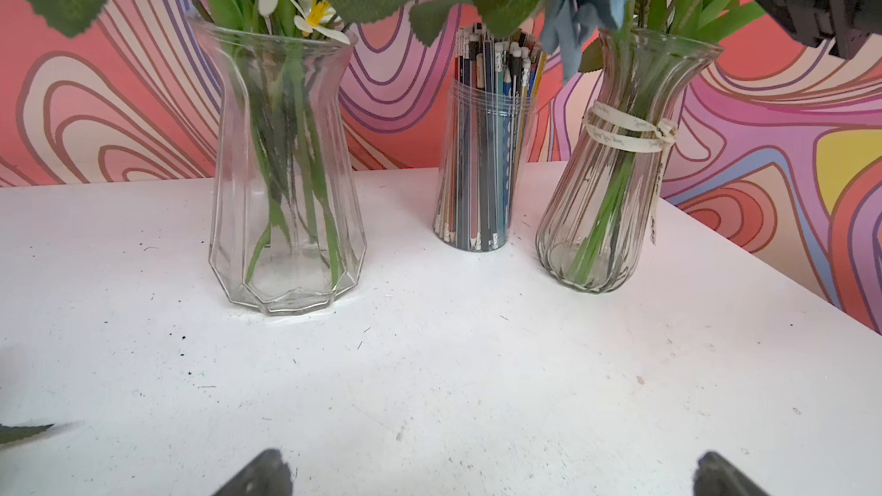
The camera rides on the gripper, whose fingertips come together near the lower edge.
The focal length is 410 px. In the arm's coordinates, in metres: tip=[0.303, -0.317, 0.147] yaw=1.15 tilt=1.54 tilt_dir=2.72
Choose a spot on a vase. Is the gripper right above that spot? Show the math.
Vase: pixel (624, 168)
Going straight down, the gripper lands: below the picture
Error right in the picture ≈ 0.120 m
Error up in the picture ≈ 0.272 m
Picture right, in the arm's axes = (cos(yaw), sin(yaw)) = (cos(1.15), sin(1.15)) = (0.408, 0.913)
Picture up, in the arm's axes = (-sin(yaw), cos(yaw)) = (-0.913, 0.408)
Move = error right × picture right + error up × picture up = 0.120 × (0.408, 0.913) + 0.272 × (-0.913, 0.408) = (-0.199, 0.221) m
Target = tip + move = (0.303, -0.317) + (-0.199, 0.221) = (0.104, -0.096) m
Length of the move = √((-0.199)² + 0.221²) = 0.297 m
Lined up (within 0.02 m)? 0.297 ≥ 0.02, so no
